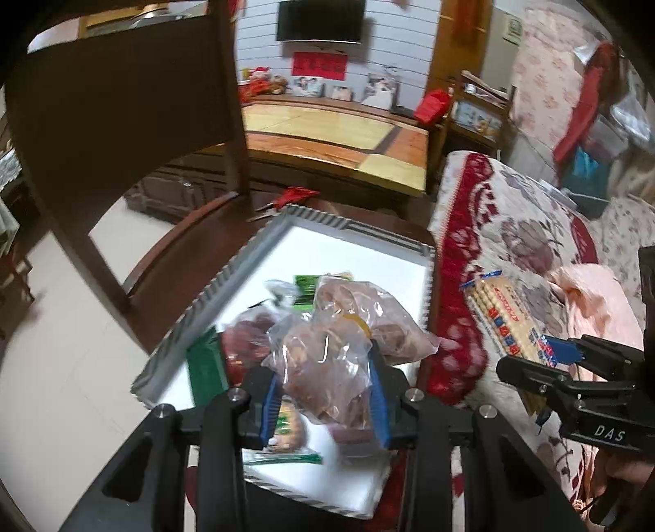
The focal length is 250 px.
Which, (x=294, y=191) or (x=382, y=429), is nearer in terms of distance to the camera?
(x=382, y=429)

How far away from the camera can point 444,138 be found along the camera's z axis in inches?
45.44

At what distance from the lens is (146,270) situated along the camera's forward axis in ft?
0.987

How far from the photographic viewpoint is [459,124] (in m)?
1.089

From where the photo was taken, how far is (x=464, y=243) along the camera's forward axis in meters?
0.439

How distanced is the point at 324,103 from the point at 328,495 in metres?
1.907

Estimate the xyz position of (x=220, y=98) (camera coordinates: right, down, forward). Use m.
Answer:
(-0.167, -0.295, 0.300)

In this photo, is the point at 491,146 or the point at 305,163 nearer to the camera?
the point at 305,163

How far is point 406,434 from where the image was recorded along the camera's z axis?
63 mm

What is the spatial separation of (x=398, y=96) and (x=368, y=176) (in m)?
1.556

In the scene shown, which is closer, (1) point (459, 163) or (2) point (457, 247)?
(2) point (457, 247)

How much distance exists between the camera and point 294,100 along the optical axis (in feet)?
4.699

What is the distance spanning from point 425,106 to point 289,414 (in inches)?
67.72

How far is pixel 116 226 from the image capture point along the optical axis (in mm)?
1011

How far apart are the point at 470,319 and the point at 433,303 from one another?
0.067 m

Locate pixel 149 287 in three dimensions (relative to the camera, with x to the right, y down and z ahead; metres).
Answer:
(-0.241, 0.007, 0.286)

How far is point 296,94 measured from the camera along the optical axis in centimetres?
168.7
